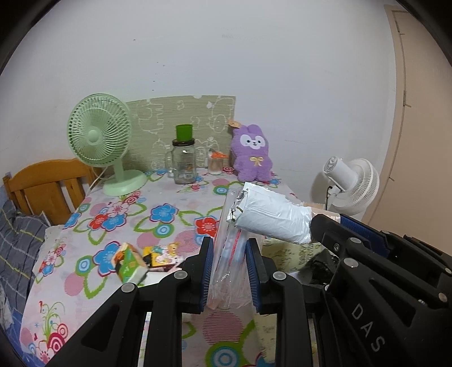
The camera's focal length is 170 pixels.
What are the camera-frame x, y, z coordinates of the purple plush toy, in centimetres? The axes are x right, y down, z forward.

[8.3, -10.4, 55.1]

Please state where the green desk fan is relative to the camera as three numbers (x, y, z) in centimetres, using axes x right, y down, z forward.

[-32.0, -17.6, 32.0]

